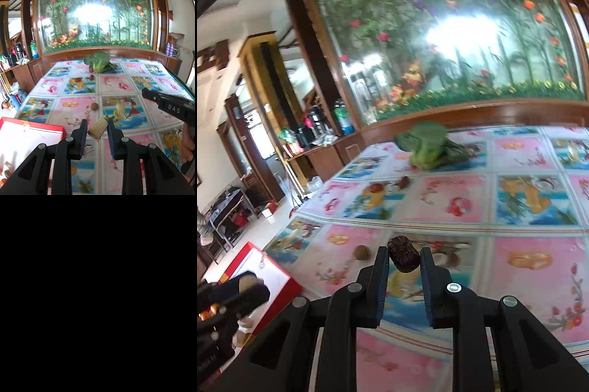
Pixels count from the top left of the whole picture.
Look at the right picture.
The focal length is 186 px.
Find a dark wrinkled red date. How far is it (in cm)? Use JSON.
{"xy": [403, 253], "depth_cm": 11.3}
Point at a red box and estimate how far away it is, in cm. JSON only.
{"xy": [281, 276], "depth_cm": 24.5}
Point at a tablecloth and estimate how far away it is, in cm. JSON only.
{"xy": [521, 272], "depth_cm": 15.6}
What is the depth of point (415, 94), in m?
1.12
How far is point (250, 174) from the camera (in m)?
2.81
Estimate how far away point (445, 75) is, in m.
0.98
